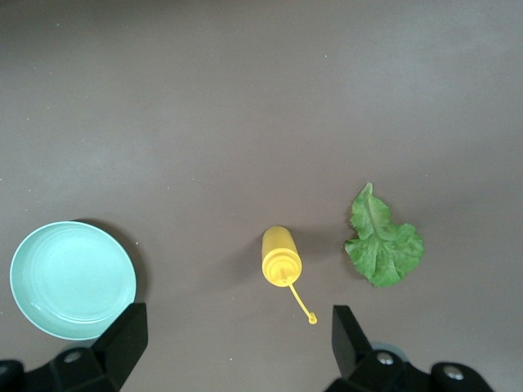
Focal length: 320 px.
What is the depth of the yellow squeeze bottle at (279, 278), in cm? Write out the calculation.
Actual size ≈ 3.9 cm
Opposite edges: (269, 281), (300, 273)
Size in pixels = √((300 − 269)² + (281 − 273)²) = 32 px
Depth = focal length × actual size / size in pixels = 320 × 3.9 / 32 = 39.0 cm
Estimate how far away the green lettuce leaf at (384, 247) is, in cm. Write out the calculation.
Actual size ≈ 13.9 cm
Opposite edges: (351, 214), (409, 272)
Size in pixels = √((409 − 351)² + (272 − 214)²) = 82 px
Depth = focal length × actual size / size in pixels = 320 × 13.9 / 82 = 54.2 cm
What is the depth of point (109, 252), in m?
0.510
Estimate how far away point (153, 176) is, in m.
0.502
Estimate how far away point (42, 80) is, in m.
0.482
